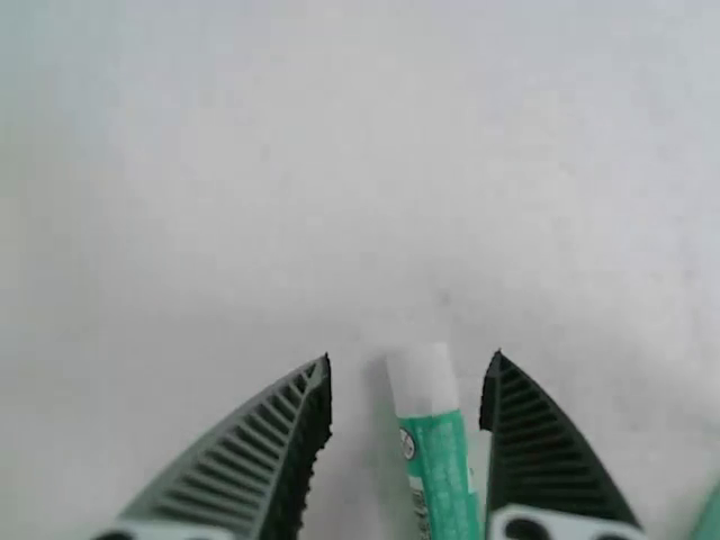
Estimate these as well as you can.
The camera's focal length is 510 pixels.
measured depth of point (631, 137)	17.8 cm
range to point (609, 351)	17.3 cm
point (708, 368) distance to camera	16.9 cm
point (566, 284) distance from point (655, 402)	4.8 cm
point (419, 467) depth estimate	16.0 cm
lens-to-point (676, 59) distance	17.9 cm
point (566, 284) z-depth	17.6 cm
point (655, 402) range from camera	17.0 cm
